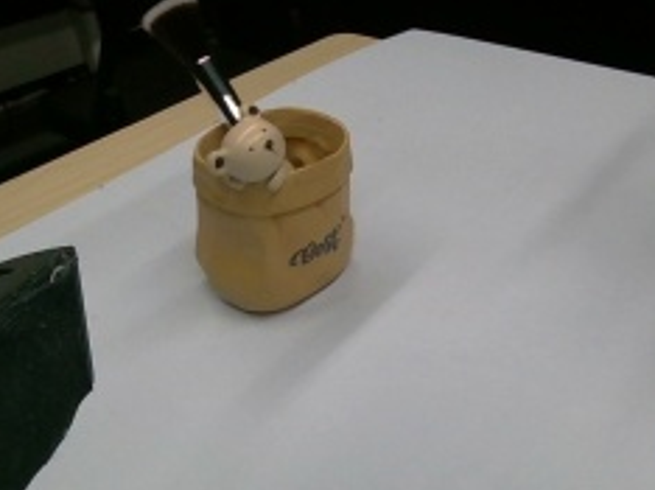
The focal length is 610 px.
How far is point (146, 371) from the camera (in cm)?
28.4
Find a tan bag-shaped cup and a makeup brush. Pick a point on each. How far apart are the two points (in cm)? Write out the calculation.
Tan bag-shaped cup: pixel (272, 233), depth ≈ 28.1 cm
Makeup brush: pixel (172, 21), depth ≈ 28.5 cm
Difference in the image plane ≈ 11.2 cm
Depth difference = 28.5 − 28.1 = 0.4 cm
Distance = √(difference in the image plane² + depth difference²) = √(11.2² + 0.4²) = 11.2 cm
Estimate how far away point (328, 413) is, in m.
0.263
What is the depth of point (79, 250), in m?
0.359
